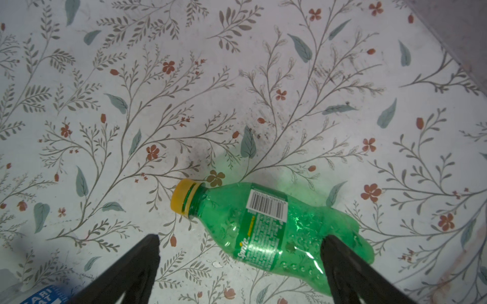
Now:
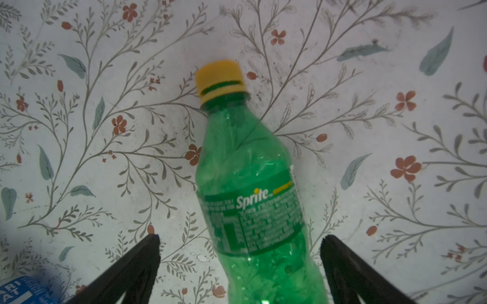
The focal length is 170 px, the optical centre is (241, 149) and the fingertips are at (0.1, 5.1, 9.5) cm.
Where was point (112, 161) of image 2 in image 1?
[144, 182]
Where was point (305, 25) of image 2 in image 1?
[300, 88]
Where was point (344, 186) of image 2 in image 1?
[328, 205]
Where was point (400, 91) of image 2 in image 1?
[365, 137]
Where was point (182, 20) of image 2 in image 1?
[210, 77]
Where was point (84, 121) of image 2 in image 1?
[122, 148]
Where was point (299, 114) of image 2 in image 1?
[296, 150]
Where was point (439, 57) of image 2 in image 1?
[389, 117]
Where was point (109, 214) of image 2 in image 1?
[137, 227]
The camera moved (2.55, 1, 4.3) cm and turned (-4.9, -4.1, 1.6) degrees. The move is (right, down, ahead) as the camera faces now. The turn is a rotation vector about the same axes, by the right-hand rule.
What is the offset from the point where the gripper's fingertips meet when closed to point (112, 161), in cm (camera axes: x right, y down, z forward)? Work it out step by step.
Same point in image 1: (144, 182)
Lens distortion: small
Corrected for the turn = (144, 182) rotated by (4.9, 4.1, -1.6) degrees = (161, 169)
Disparity in x = 161 - 112 = 49 px
Pixels from centre = 161 - 241 = -80 px
Depth = (focal length * move right - pixels from centre * move ahead) / disparity = (170 * 2.55 - (-80) * 4.3) / 49 = (433.5 - (-344)) / 49 = 777.5 / 49 = 15.9 cm
Right of the camera = (x - centre x) * depth / focal length = (112 - 241) * 15.9 / 170 = -12.1 cm
Down from the camera = (y - centre y) * depth / focal length = (161 - 149) * 15.9 / 170 = 1.1 cm
Offset = (right, down, depth) - fingertips = (-12.1, 1.1, 15.9) - (0.1, 5.1, 9.5) = (-12.2, -4.0, 6.4) cm
Between the fingers? no
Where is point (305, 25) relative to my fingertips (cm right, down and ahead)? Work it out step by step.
Same point in image 1: (300, 88)
Lens distortion: small
Corrected for the turn = (300, 88) rotated by (4.9, 4.1, -1.6) degrees = (314, 67)
Disparity in y = 67 - 25 = 42 px
Pixels from centre = 67 - 149 = -82 px
Depth = (focal length * move down - pixels from centre * move ahead) / disparity = (170 * 1 - (-82) * 4.3) / 42 = (170 - (-352.6)) / 42 = 522.6 / 42 = 12.4 cm
Right of the camera ~ 4.7 cm
Down from the camera ~ -8.4 cm
Offset = (right, down, depth) - fingertips = (4.7, -8.4, 12.4) - (0.1, 5.1, 9.5) = (4.6, -13.5, 2.9) cm
Between the fingers? no
